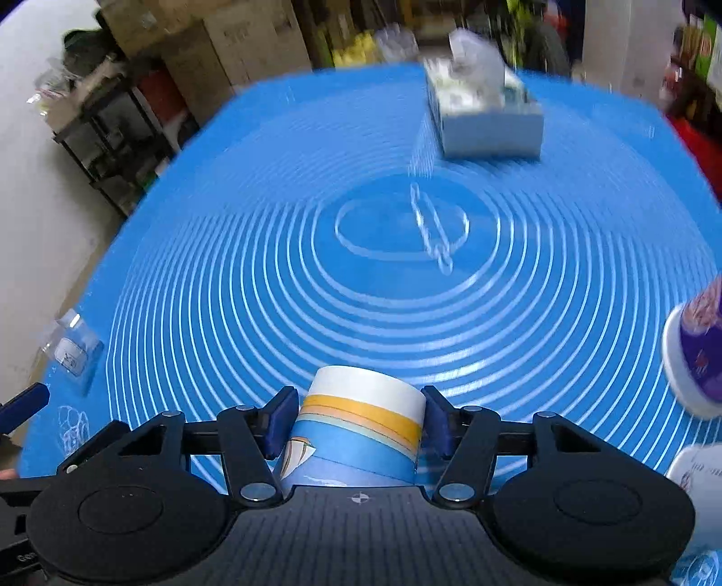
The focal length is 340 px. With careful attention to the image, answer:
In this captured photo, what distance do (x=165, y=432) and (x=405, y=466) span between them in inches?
2.95

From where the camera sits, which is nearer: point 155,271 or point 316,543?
point 316,543

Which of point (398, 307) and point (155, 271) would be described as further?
point (155, 271)

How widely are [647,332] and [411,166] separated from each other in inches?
8.81

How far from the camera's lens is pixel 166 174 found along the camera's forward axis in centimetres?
36.7

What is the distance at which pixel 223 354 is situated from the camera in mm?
209

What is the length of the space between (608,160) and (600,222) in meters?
0.099

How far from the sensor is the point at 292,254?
0.783 ft

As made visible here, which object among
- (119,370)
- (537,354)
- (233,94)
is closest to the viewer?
(537,354)

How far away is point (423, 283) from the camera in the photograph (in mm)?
205

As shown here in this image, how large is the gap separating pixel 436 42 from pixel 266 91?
76.67 inches

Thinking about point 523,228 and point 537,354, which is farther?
point 523,228

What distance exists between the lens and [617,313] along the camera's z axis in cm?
16.6

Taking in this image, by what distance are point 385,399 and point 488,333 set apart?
0.096 metres

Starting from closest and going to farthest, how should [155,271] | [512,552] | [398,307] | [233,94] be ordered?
[512,552]
[398,307]
[155,271]
[233,94]

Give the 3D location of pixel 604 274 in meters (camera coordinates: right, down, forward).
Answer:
(0.161, -0.028, 0.181)

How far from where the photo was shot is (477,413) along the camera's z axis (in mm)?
95

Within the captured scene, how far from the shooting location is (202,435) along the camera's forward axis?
8.6cm

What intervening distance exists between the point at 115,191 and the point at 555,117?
1388 millimetres

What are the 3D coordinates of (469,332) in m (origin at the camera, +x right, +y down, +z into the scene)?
(0.060, 0.009, 0.183)

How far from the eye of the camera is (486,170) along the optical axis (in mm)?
246

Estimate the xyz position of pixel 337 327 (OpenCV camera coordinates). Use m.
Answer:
(-0.015, 0.007, 0.202)

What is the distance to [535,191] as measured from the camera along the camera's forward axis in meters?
0.226
